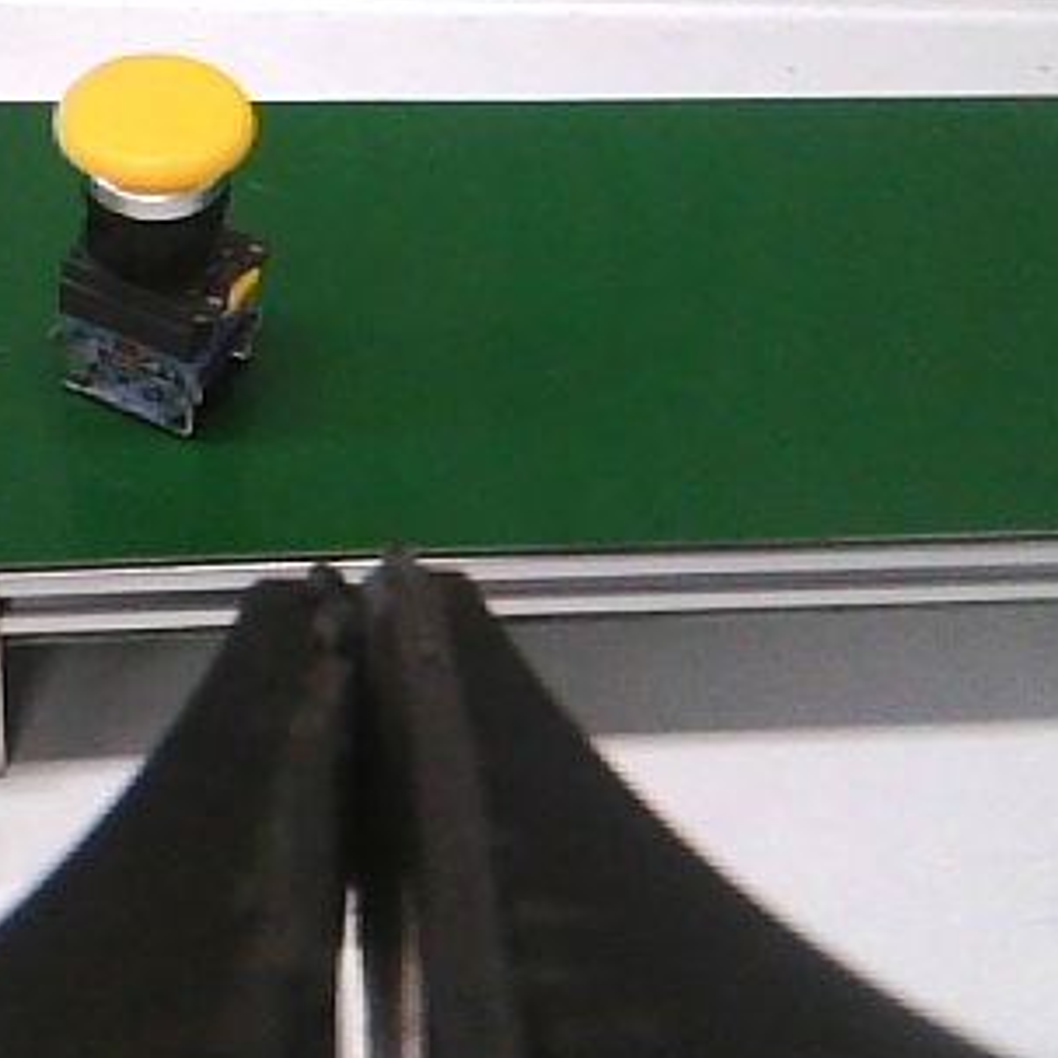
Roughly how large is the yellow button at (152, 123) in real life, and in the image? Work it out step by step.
Physical size ≈ 3.7 cm
Opposite edges: (57, 123), (253, 123)
Apparent size = 253 − 57 = 196 px
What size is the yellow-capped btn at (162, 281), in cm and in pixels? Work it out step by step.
Physical size ≈ 7.9 cm
Opposite edges: (162, 54), (162, 424)
Apparent size = 424 − 54 = 370 px
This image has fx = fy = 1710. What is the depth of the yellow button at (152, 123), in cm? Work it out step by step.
Distance = focal length × physical size ÷ apparent size = 1710 × 3.7 ÷ 196 = 32.3 cm
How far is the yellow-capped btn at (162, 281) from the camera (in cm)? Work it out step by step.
Distance = focal length × physical size ÷ apparent size = 1710 × 7.9 ÷ 370 = 36.5 cm
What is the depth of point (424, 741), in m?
0.09
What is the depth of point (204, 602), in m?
0.35
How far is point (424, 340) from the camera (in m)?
0.39
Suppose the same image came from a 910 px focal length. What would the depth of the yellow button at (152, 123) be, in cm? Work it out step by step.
Distance = focal length × physical size ÷ apparent size = 910 × 3.7 ÷ 196 = 17.2 cm
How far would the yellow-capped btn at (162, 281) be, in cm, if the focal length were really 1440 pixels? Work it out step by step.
Distance = focal length × physical size ÷ apparent size = 1440 × 7.9 ÷ 370 = 30.7 cm
